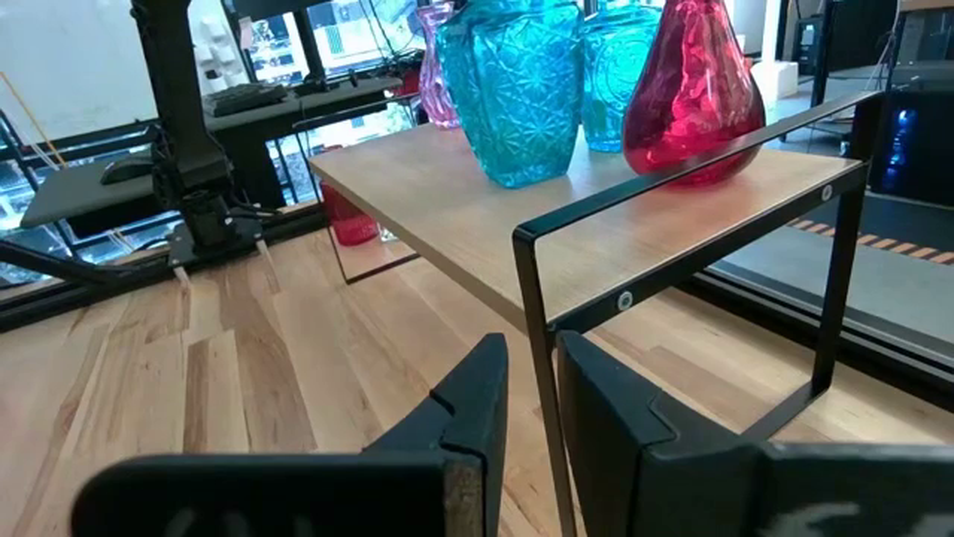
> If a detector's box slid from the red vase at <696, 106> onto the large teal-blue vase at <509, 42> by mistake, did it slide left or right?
left
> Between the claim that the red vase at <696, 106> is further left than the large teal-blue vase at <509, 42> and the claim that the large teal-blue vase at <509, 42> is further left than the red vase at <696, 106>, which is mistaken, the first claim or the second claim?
the first claim
